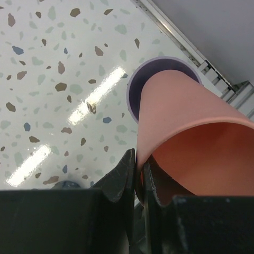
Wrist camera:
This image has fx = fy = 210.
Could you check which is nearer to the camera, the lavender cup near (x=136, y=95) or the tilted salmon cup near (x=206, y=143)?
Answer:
The tilted salmon cup
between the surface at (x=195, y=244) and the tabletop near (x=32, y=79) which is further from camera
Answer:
The tabletop near (x=32, y=79)
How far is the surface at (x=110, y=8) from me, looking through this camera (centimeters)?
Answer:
About 38.3 centimeters
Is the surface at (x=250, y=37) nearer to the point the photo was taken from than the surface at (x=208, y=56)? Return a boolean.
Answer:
True
